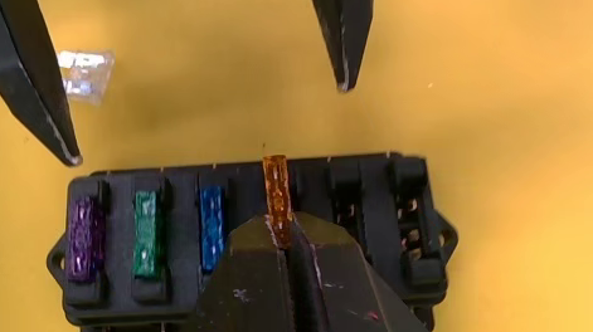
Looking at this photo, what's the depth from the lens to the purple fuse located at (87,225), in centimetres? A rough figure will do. Looks like 13 centimetres.
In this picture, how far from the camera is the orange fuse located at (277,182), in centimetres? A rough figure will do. Close to 11 centimetres.
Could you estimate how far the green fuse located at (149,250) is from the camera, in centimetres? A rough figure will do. Maybe 12 centimetres.
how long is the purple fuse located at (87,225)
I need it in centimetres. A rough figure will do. About 2 centimetres, I think.
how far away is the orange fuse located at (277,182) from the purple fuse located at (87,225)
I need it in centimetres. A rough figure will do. Roughly 5 centimetres.
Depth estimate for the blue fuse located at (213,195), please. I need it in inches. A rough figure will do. Its depth is about 5 inches.
